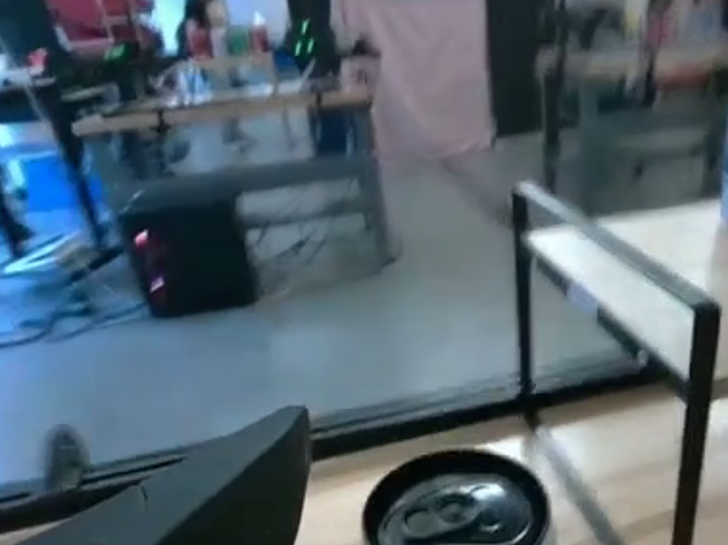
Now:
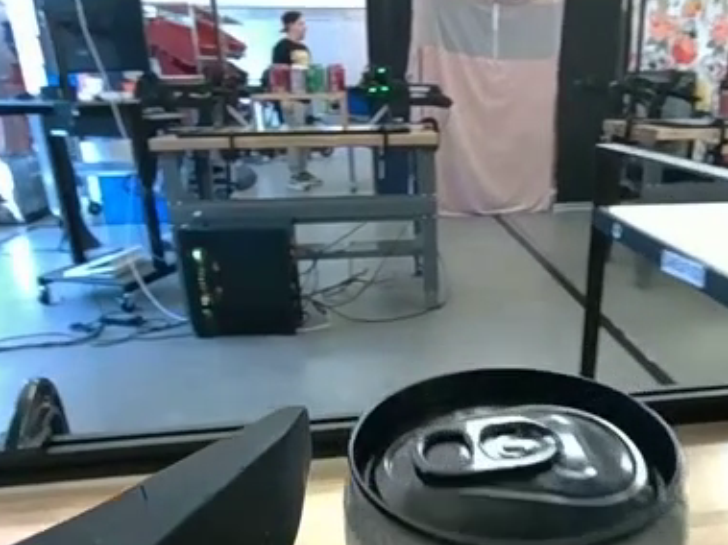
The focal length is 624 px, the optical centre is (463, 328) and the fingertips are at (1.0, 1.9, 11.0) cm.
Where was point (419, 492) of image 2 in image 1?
out of view
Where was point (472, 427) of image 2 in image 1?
[432, 500]
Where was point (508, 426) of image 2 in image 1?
[452, 497]
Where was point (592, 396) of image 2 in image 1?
[501, 465]
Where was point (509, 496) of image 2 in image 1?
out of view
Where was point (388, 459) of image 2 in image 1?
[384, 528]
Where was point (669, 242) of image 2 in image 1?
[573, 279]
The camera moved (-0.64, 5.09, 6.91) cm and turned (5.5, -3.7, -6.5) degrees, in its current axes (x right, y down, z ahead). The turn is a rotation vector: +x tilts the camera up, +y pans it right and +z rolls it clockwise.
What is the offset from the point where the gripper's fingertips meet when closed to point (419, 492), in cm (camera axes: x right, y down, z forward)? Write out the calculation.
In image 1: out of view, so can't triangulate
Depth by eye: about 9.9 cm
Right of the camera = (x - centre x) * depth / focal length = (419 - 463) * 9.9 / 624 = -0.7 cm
Down from the camera = (y - centre y) * depth / focal length = (492 - 328) * 9.9 / 624 = 2.6 cm
From the fingertips = (right, down, depth) - fingertips = (-0.7, 2.6, 9.9) - (1.0, 1.9, 11.0) = (-1.7, 0.7, -1.1) cm
Would closing now pinch that exact spot? yes
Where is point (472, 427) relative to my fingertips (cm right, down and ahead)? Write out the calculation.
In image 1: (432, 500)
Lens distortion: small
Without the rotation = (432, 500) rotated by (-5.5, 3.7, 6.5) degrees = (449, 563)
Disparity in y = 563 - 427 = 136 px
Pixels from centre = 563 - 328 = 235 px
Depth = (focal length * move down - pixels from centre * move ahead) / disparity = (624 * 5.09 - 235 * 6.91) / 136 = (3176.16 - 1623.85) / 136 = 1552.31 / 136 = 11.4 cm
Right of the camera = (x - centre x) * depth / focal length = (472 - 463) * 11.4 / 624 = 0.2 cm
Down from the camera = (y - centre y) * depth / focal length = (427 - 328) * 11.4 / 624 = 1.8 cm
From the fingertips = (right, down, depth) - fingertips = (0.2, 1.8, 11.4) - (1.0, 1.9, 11.0) = (-0.8, -0.1, 0.4) cm
Would closing now pinch that exact spot? maybe
